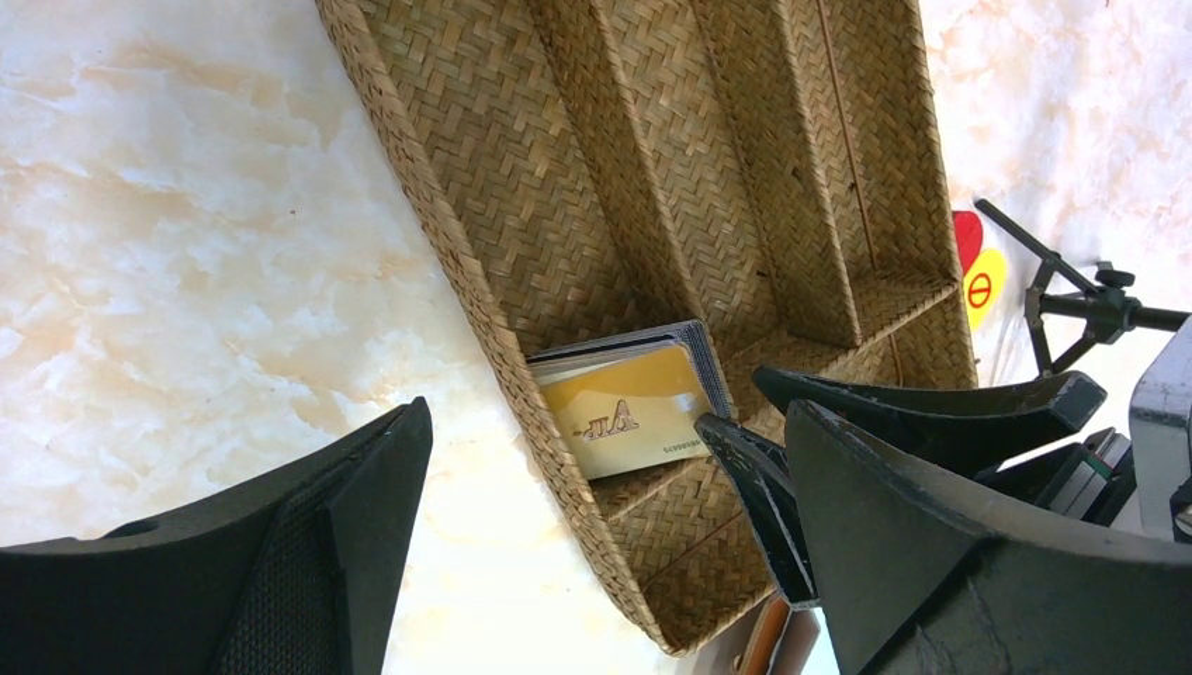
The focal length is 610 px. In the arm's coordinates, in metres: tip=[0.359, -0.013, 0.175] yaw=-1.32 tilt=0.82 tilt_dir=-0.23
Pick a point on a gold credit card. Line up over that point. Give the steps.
Gold credit card: at (627, 408)
Spot straight below the gripper: (457, 330)
Gap right in the image ≈ 0.062 m
Gap up in the image ≈ -0.032 m
Image right, in the arm's axes = (cos(yaw), sin(yaw)) = (cos(-1.32), sin(-1.32)) = (0.248, -0.969)
Image up, in the arm's axes = (-sin(yaw), cos(yaw)) = (0.969, 0.248)
Move = gap right × image right + gap up × image up = 0.062 × (0.248, -0.969) + (-0.032) × (0.969, 0.248) = (-0.016, -0.068) m
New position = tip + move = (0.359, -0.013) + (-0.016, -0.068) = (0.343, -0.081) m
Length of the move = √((-0.016)² + (-0.068)²) = 0.070 m
Lined up to begin with (within 0.02 m)? 0.070 ≥ 0.02, so no
